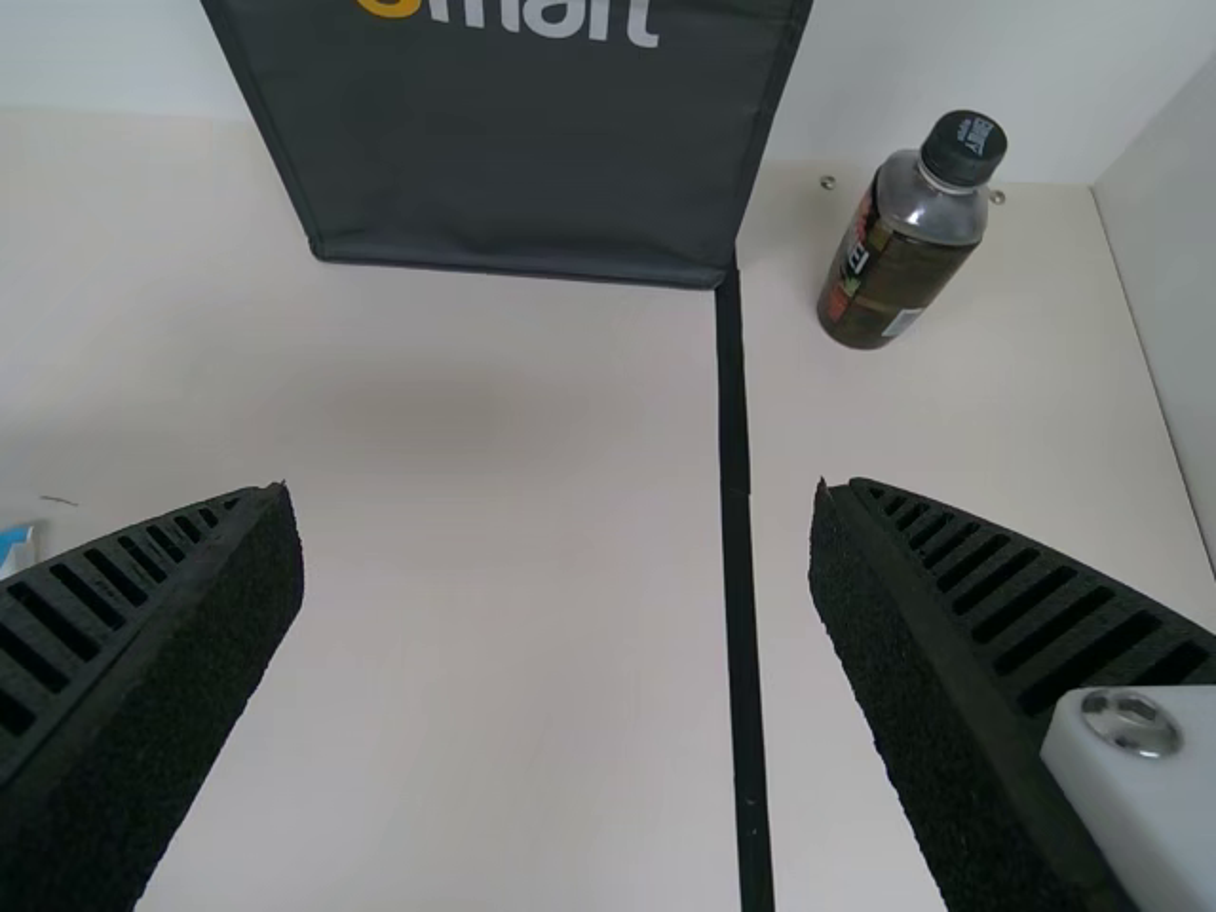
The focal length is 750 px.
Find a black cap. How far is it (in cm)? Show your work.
Pixel: (964, 149)
Edges: (935, 129), (994, 168)
Apparent size = √((994 - 935)² + (168 - 129)²) = 71 px
Physical size ≈ 3.8 cm
Depth = focal length · physical size / apparent size = 750 · 3.8 / 71 = 40.1 cm
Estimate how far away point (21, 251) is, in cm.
51.7
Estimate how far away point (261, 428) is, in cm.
47.1
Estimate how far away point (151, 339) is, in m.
0.494
